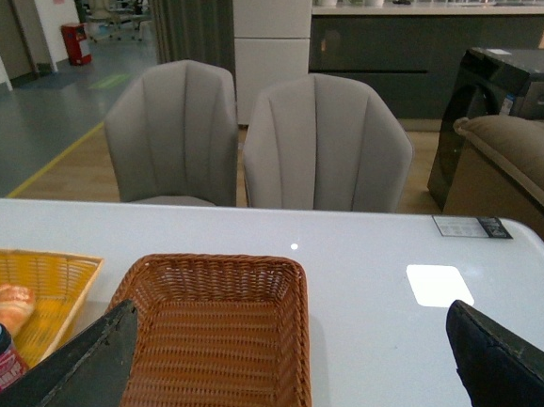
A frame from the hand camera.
<question>Tell me how much farther the gripper must advance to line up with the brown basket at column 219, row 377. (Unit: millimeters)</question>
<answer>Approx. 222 millimeters.</answer>
<question>right shift needed to reach the brown basket at column 219, row 377? Yes or no?</question>
<answer>No.</answer>
<question>by how far is the brown basket at column 219, row 377 above or below the gripper axis in the wrist cam image
(Unit: millimeters)</question>
<answer>313 millimeters down.</answer>
